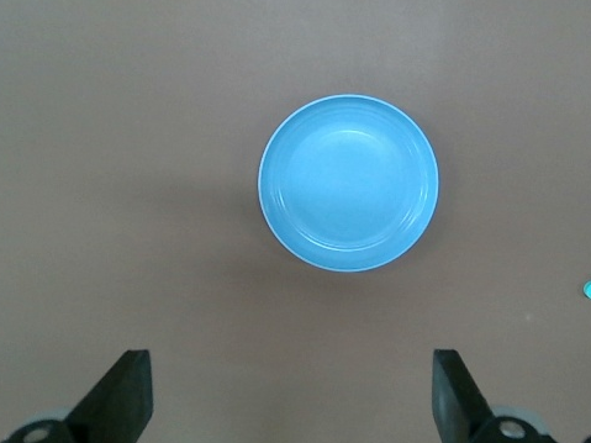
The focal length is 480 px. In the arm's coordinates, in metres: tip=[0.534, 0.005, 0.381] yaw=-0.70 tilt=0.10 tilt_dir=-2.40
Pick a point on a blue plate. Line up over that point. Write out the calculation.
Blue plate: at (348, 168)
Going straight down, the gripper lands at: (318, 170)
Error right in the image: about 0.034 m
Error up in the image: about 0.002 m
Image right, in the arm's axes = (cos(yaw), sin(yaw)) = (cos(-0.70), sin(-0.70)) = (0.765, -0.644)
Image up, in the arm's axes = (-sin(yaw), cos(yaw)) = (0.644, 0.765)
Move = error right * image right + error up * image up = 0.034 * (0.765, -0.644) + 0.002 * (0.644, 0.765) = (0.027, -0.020) m
Goal = tip + move = (0.534, 0.005) + (0.027, -0.020) = (0.561, -0.015) m
Distance to move = sqrt(0.027^2 + (-0.020)^2) = 0.034 m
Already lined up (within 0.02 m)? 0.034 >= 0.02, so no
